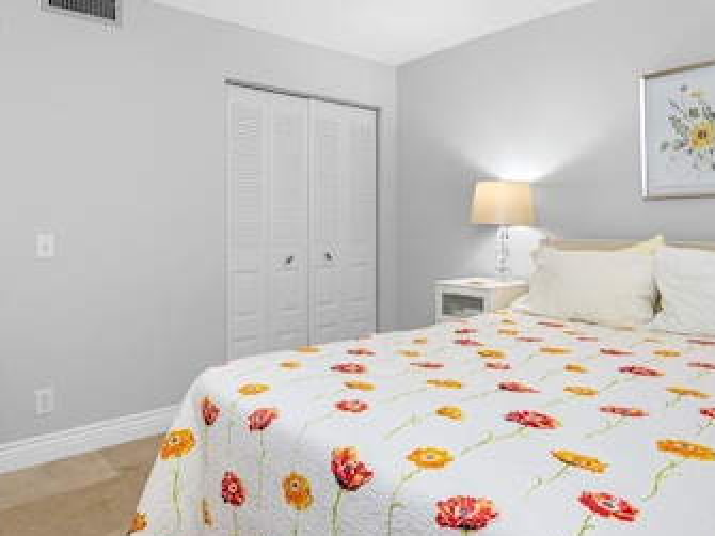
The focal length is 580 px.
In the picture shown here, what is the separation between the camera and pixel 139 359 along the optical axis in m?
3.26

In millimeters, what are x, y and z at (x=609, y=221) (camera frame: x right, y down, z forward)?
(1409, -264, 3113)

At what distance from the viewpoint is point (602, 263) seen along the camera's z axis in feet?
8.59

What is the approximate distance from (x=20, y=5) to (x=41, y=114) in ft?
1.66

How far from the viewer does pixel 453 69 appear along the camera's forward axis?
3.94 meters

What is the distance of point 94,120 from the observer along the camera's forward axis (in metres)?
3.01

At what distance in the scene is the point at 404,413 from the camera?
4.54ft

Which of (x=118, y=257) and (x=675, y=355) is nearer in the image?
(x=675, y=355)

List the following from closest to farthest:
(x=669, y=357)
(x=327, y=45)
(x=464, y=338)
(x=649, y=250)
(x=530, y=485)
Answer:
(x=530, y=485) → (x=669, y=357) → (x=464, y=338) → (x=649, y=250) → (x=327, y=45)

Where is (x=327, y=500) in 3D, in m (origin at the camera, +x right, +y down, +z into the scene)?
(-0.06, 0.48, 1.23)

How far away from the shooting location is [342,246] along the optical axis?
4180 millimetres

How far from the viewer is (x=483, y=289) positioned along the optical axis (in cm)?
331

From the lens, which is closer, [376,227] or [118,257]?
[118,257]

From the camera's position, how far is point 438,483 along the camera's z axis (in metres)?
1.06

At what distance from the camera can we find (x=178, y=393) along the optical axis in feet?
11.2

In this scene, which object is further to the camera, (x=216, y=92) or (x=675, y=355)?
(x=216, y=92)

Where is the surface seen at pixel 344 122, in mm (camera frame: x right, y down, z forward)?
(-77, -1055, 4149)

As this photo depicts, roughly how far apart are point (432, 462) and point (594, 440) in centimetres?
35

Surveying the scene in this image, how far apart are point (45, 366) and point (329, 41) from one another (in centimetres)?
257

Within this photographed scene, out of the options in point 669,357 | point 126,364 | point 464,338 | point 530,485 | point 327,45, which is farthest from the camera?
point 327,45

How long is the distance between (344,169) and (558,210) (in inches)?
61.3

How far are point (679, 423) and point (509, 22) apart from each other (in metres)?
2.93

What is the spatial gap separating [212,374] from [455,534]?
1039 mm
